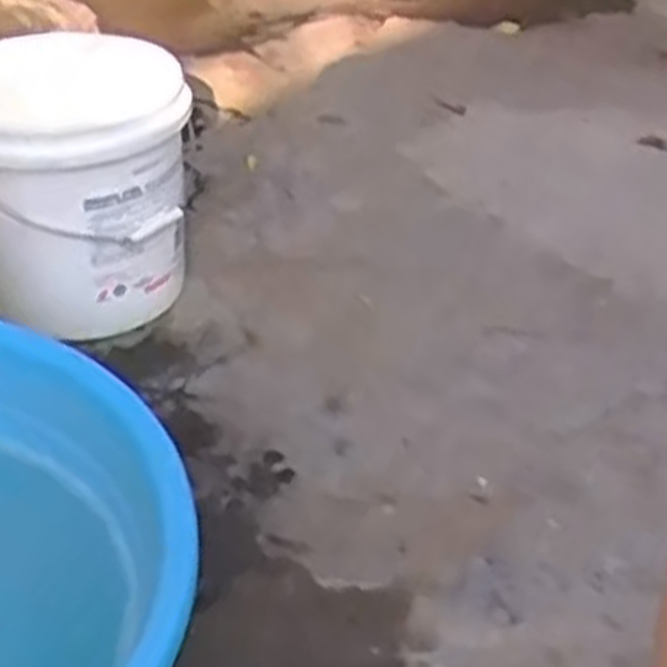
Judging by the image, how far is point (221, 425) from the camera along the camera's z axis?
3.750 feet

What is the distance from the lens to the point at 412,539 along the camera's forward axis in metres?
1.023

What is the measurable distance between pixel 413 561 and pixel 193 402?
0.307 m

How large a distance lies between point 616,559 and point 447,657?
0.191 meters

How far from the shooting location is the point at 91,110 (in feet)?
4.042

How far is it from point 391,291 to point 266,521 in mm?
417

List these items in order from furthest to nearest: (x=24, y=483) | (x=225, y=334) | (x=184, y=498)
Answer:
(x=225, y=334) > (x=24, y=483) > (x=184, y=498)

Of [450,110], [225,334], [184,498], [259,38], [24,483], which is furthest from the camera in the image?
[259,38]

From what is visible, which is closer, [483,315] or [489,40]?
[483,315]

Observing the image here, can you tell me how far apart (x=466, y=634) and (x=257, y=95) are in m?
1.145

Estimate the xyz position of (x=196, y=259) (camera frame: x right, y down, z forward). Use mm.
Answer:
(-169, -92, 1378)

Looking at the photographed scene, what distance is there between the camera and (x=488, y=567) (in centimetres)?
99.7

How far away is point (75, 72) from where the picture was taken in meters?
1.245

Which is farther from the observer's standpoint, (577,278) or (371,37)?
(371,37)

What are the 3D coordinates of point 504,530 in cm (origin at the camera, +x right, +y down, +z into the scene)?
(15.9, 18.3, 103.7)

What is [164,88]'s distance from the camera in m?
1.221

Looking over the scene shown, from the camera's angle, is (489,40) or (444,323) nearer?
(444,323)

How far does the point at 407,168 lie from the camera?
1.618 metres

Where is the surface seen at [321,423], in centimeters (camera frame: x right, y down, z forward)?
(-1.2, 9.2, 113.6)

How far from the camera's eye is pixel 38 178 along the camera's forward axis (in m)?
1.134

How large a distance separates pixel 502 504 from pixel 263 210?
61.3cm

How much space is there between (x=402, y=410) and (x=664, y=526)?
0.290 meters

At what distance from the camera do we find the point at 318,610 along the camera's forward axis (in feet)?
3.151
